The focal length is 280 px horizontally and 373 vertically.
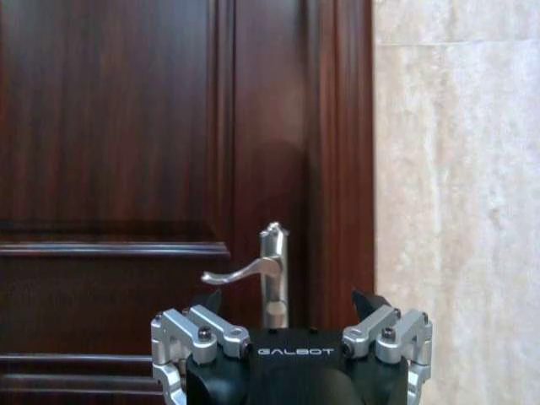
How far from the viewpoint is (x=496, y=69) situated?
0.340 m

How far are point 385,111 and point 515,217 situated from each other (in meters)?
0.186

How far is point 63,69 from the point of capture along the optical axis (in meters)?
0.472

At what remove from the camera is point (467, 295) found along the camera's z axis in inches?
13.16

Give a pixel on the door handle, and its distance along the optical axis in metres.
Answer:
(265, 267), 0.398 metres

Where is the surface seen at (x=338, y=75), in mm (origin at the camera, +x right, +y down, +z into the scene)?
(81, -122, 336)

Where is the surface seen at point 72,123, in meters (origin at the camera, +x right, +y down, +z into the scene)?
(-0.348, -0.108, 0.469)

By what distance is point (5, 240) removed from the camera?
472 millimetres

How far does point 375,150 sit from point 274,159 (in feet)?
0.545

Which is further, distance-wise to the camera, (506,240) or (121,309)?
(121,309)

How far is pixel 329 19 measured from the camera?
341 millimetres

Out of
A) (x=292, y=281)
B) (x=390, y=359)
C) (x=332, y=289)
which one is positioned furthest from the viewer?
(x=292, y=281)

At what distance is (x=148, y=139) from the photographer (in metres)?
0.463

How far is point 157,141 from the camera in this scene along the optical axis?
0.462 metres

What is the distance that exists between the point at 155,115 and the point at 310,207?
0.291 metres

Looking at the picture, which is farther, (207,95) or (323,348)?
(207,95)

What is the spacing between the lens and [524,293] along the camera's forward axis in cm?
33.1

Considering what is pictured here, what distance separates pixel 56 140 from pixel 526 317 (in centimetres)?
72.2
